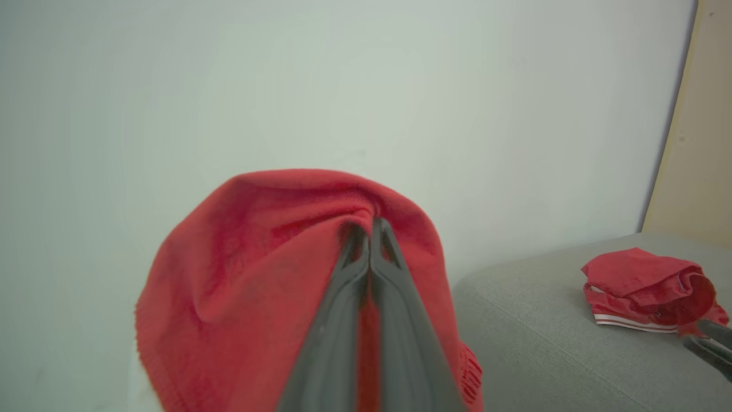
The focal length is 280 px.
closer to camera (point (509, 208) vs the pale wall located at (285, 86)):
the pale wall located at (285, 86)
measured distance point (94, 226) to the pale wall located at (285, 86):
42 cm
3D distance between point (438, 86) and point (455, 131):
12 cm
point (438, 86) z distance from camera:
63 cm
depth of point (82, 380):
51 cm
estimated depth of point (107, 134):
43 cm
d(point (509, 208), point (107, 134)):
95 cm
